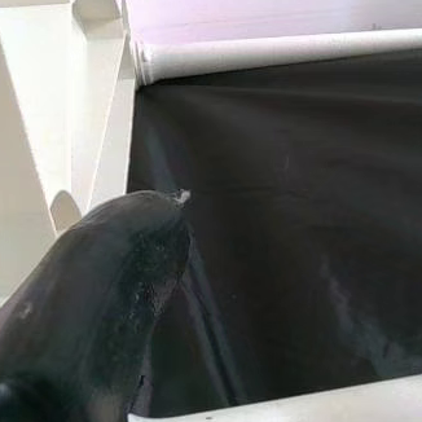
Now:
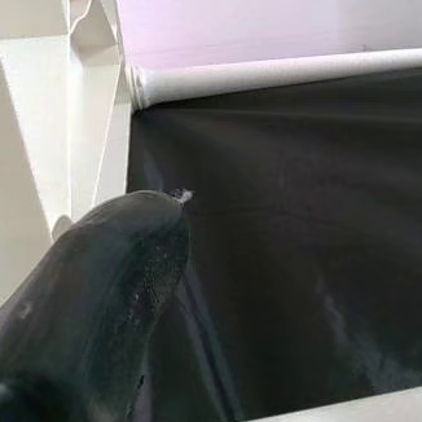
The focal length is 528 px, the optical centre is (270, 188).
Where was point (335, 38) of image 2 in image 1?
[345, 16]
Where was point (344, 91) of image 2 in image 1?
[353, 70]
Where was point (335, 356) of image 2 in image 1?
[339, 340]
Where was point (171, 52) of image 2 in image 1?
[177, 27]
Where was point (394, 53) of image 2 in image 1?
[404, 33]
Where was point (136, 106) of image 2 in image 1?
[140, 82]
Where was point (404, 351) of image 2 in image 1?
[409, 336]
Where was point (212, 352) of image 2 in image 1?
[214, 333]
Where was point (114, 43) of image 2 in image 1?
[118, 15]
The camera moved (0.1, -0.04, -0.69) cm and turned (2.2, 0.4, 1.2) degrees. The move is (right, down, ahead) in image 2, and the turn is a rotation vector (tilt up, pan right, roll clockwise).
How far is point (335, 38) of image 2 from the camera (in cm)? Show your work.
Match in image 1: (345, 16)
Lens distortion: small
Without the rotation = (345, 16) rotated by (-2.2, -0.4, -1.2) degrees = (337, 37)
Parallax in x = 337 - 335 = 2 px, too small to triangulate
Estimated depth ~ 74.8 cm
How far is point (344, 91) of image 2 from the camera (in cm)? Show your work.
Match in image 1: (353, 70)
Lens distortion: small
Without the rotation = (353, 70) rotated by (-2.2, -0.4, -1.2) degrees = (346, 90)
Parallax in x = 346 - 344 = 2 px, too small to triangulate
Estimated depth ~ 61.0 cm
